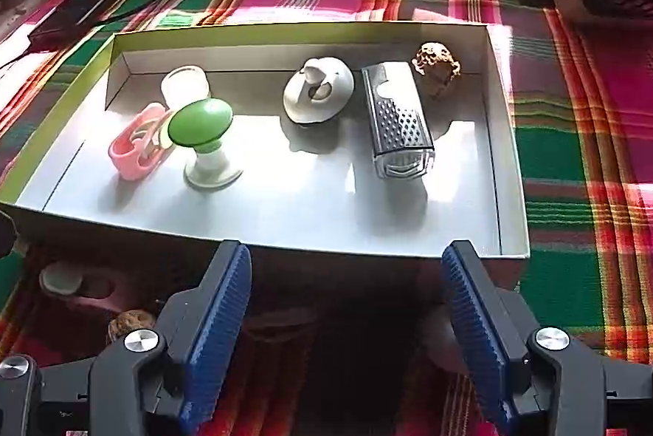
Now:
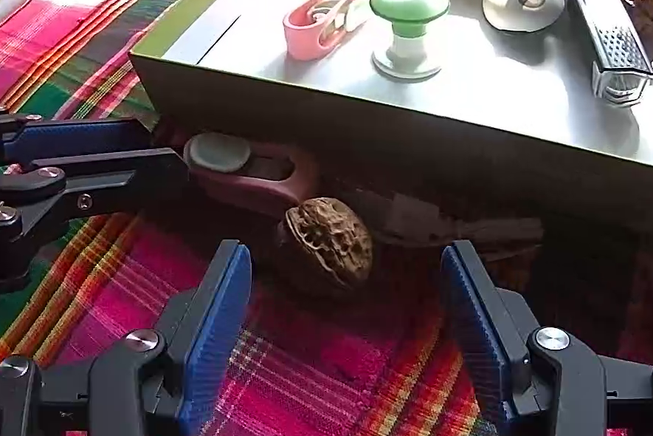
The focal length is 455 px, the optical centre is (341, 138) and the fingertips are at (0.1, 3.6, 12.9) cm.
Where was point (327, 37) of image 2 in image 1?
[148, 156]
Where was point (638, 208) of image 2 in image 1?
[405, 286]
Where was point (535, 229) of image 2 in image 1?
[308, 315]
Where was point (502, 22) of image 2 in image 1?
[297, 116]
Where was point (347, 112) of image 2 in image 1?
[142, 241]
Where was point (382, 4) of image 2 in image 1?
[176, 131]
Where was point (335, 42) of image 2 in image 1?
[156, 159]
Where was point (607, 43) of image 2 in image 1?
[384, 125]
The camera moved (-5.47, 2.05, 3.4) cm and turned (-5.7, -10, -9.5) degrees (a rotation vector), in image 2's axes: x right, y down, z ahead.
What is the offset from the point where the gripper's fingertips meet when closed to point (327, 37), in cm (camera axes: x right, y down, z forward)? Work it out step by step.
In image 1: (148, 156)
Lens distortion: too large to triangulate
Estimated depth ≈ 20.8 cm
Right of the camera = (x − centre x) × depth / focal length = (327 − 341) × 20.8 / 455 = -0.6 cm
Down from the camera = (y − centre y) × depth / focal length = (37 − 138) × 20.8 / 455 = -4.6 cm
Offset = (right, down, depth) − fingertips = (-0.6, -4.6, 20.8) − (0.1, 3.6, 12.9) = (-0.7, -8.2, 7.9) cm
Between the fingers? no
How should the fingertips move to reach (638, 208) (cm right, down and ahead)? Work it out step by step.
In image 1: (405, 286)
Lens distortion: too large to triangulate
Estimated depth ≈ 12.2 cm
Right of the camera ≈ 9.5 cm
Down from the camera ≈ 2.2 cm
Offset = (right, down, depth) − fingertips = (9.5, 2.2, 12.2) − (0.1, 3.6, 12.9) = (9.4, -1.4, -0.7) cm
Between the fingers? no
